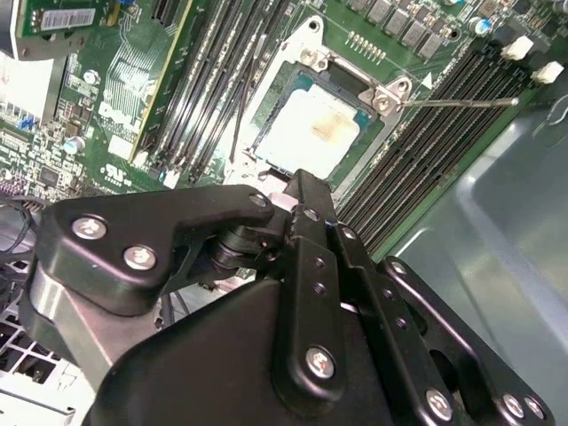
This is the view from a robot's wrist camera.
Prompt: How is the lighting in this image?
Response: The scene is brightly lit, with some glare on the shiny metal surfaces.

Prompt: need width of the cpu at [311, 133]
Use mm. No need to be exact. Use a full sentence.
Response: Measured across, the cpu at [311, 133] comes to 44 mm.

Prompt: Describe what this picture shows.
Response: A black robotic gripper with several jointed fingers reaches over a green computer circuit board with a processor in an open socket and rows of memory slots on both sides.

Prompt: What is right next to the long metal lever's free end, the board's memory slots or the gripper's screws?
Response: The memory slots

